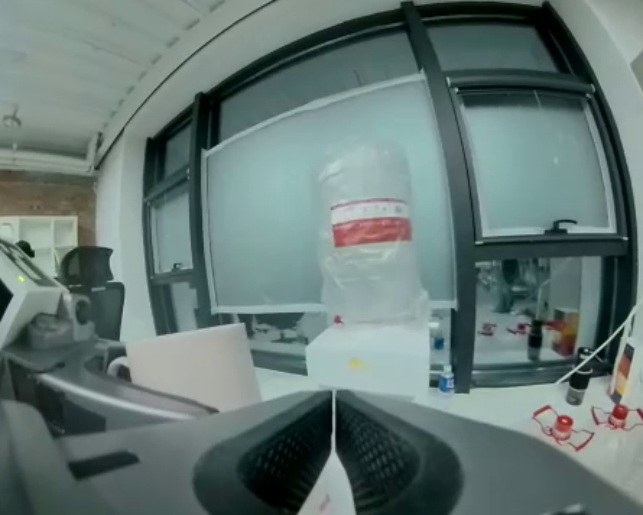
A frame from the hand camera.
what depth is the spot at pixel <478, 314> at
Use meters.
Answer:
0.895 meters
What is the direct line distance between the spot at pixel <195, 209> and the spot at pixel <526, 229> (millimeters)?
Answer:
1966 millimeters
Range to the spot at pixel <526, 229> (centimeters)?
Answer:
75.4 centimeters
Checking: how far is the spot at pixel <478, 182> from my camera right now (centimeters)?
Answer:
81.6 centimeters
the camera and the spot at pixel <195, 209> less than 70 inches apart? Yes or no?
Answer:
yes
